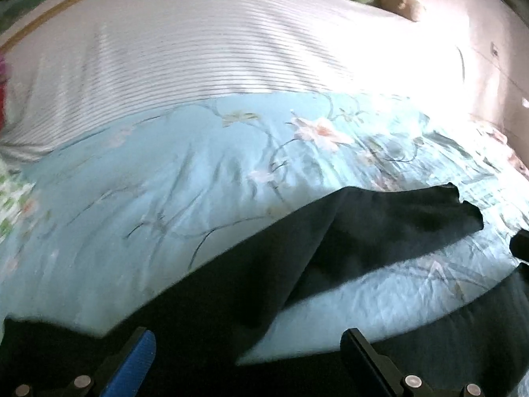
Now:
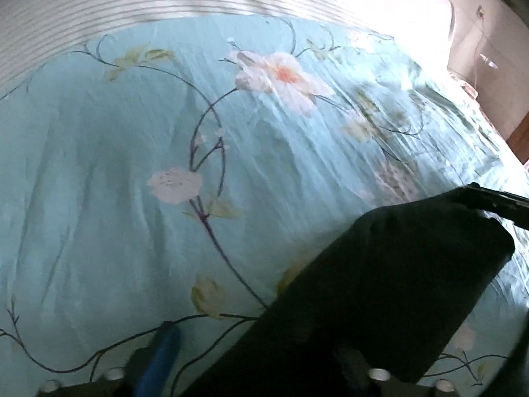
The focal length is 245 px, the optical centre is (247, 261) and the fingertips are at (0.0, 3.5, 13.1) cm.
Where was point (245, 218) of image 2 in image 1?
[294, 189]
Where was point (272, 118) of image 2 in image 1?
[312, 153]
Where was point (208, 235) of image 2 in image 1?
[276, 193]
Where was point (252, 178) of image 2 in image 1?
[299, 177]
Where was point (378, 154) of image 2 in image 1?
[376, 172]
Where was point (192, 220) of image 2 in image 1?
[269, 188]
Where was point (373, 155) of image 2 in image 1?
[372, 173]
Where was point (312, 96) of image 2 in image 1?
[337, 143]
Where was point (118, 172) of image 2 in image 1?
[233, 168]
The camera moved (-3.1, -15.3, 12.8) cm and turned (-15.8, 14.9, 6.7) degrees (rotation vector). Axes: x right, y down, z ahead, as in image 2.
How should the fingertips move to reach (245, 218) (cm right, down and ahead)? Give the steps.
Match in image 1: (294, 189)
Lens distortion: small
Without the rotation = (294, 189) rotated by (15.8, -14.9, -6.7) degrees = (217, 106)
Shift in y = 106 - 218 = -112 px
Pixels from centre = 106 - 261 = -155 px
Depth = (focal length × move down - pixels from centre × move ahead) / shift = (245 × (-15.3) - (-155) × 12.8) / (-112) = (-3748.5 - (-1984)) / (-112) = -1764.5 / (-112) = 15.8 cm
Right of the camera = (x - centre x) × depth / focal length = (245 - 247) × 15.8 / 245 = -0.1 cm
Down from the camera = (y - centre y) × depth / focal length = (218 - 261) × 15.8 / 245 = -2.8 cm
From the fingertips = (right, down, depth) - fingertips = (-0.1, -2.8, 15.8) - (0.0, 3.5, 13.1) = (-0.1, -6.3, 2.7) cm
Between the fingers? no
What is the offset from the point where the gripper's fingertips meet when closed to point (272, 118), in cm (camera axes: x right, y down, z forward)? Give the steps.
Match in image 1: (312, 153)
Lens distortion: too large to triangulate
Estimated depth ≈ 19.2 cm
Right of the camera ≈ 2.3 cm
Down from the camera ≈ -12.8 cm
From the fingertips = (right, down, depth) - fingertips = (2.3, -12.8, 19.2) - (0.0, 3.5, 13.1) = (2.3, -16.3, 6.1) cm
Between the fingers? no
